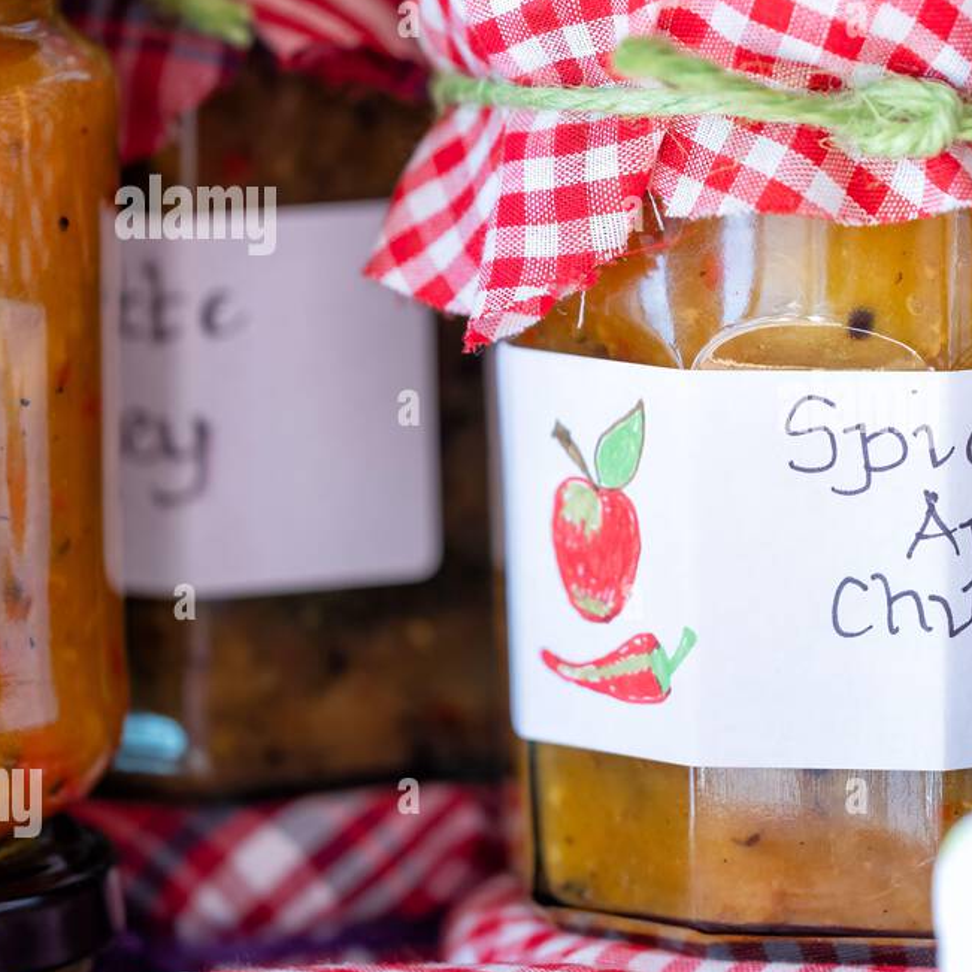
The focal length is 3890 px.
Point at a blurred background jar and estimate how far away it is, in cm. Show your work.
Pixel: (294, 468)
Endpoints: (265, 60), (317, 781)
Apparent size = √((317 − 265)² + (781 − 60)²) = 723 px
Actual size ≈ 8.3 cm
Distance from the camera = focal length × actual size / apparent size = 3890 × 8.3 / 723 = 44.7 cm
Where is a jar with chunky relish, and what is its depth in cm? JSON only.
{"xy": [863, 357], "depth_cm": 38.3}
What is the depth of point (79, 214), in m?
0.40
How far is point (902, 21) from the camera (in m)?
0.37
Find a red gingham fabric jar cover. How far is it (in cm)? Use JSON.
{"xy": [826, 32], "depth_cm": 36.9}
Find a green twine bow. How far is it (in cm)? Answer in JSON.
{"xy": [954, 123], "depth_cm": 36.8}
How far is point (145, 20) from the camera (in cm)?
43.0
